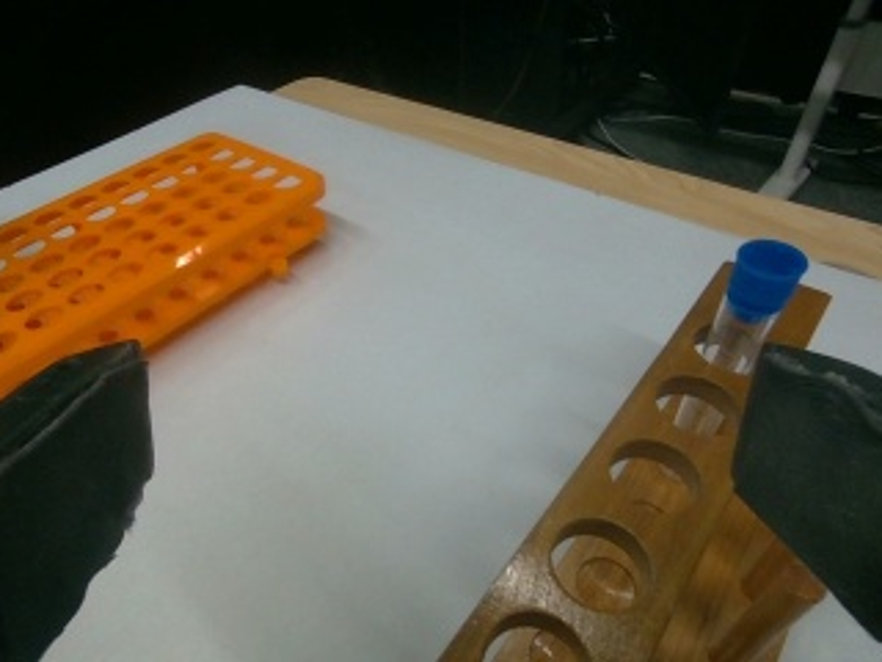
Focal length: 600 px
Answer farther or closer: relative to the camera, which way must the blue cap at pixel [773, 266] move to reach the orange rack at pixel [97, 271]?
Farther.
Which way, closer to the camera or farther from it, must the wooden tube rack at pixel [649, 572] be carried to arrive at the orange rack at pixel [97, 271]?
Farther.
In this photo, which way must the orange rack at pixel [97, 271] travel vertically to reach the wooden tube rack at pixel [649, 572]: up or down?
Down.
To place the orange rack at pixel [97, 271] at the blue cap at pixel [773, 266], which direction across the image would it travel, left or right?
Right.
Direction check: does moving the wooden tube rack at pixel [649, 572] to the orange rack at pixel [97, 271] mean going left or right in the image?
Left.
